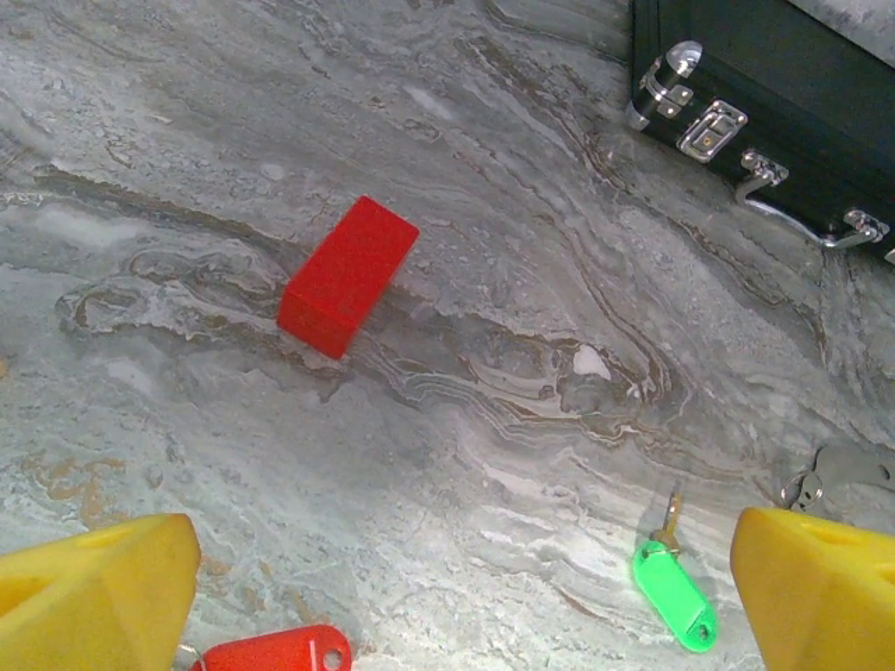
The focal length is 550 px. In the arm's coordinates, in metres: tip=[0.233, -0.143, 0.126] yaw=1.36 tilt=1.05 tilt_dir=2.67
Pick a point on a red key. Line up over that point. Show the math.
Red key: at (309, 649)
Where the gripper would land: (324, 605)
Error right in the image ≈ -0.004 m
Error up in the image ≈ -0.013 m
Image right, in the arm's axes = (cos(yaw), sin(yaw)) = (cos(1.36), sin(1.36)) = (0.209, 0.978)
Image up, in the arm's axes = (-sin(yaw), cos(yaw)) = (-0.978, 0.209)
Move = error right × image right + error up × image up = -0.004 × (0.209, 0.978) + (-0.013) × (-0.978, 0.209) = (0.012, -0.007) m
Target = tip + move = (0.233, -0.143) + (0.012, -0.007) = (0.245, -0.150) m
Length of the move = √(0.012² + (-0.007)²) = 0.014 m
Lined up to begin with (within 0.02 m)? 0.014 < 0.02, so yes
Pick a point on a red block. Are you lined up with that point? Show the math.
Red block: at (330, 297)
Where the gripper would land: (324, 605)
Error right in the image ≈ -0.017 m
Error up in the image ≈ 0.100 m
Image right, in the arm's axes = (cos(yaw), sin(yaw)) = (cos(1.36), sin(1.36)) = (0.209, 0.978)
Image up, in the arm's axes = (-sin(yaw), cos(yaw)) = (-0.978, 0.209)
Move = error right × image right + error up × image up = -0.017 × (0.209, 0.978) + 0.100 × (-0.978, 0.209) = (-0.101, 0.004) m
Target = tip + move = (0.233, -0.143) + (-0.101, 0.004) = (0.132, -0.139) m
Length of the move = √((-0.101)² + 0.004²) = 0.101 m
Lined up (within 0.02 m)? 0.101 ≥ 0.02, so no
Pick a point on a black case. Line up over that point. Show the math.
Black case: at (747, 84)
Where the gripper would land: (324, 605)
Error right in the image ≈ 0.215 m
Error up in the image ≈ 0.301 m
Image right, in the arm's axes = (cos(yaw), sin(yaw)) = (cos(1.36), sin(1.36)) = (0.209, 0.978)
Image up, in the arm's axes = (-sin(yaw), cos(yaw)) = (-0.978, 0.209)
Move = error right × image right + error up × image up = 0.215 × (0.209, 0.978) + 0.301 × (-0.978, 0.209) = (-0.249, 0.273) m
Target = tip + move = (0.233, -0.143) + (-0.249, 0.273) = (-0.016, 0.130) m
Length of the move = √((-0.249)² + 0.273²) = 0.369 m
Lined up to begin with (within 0.02 m)? 0.369 ≥ 0.02, so no
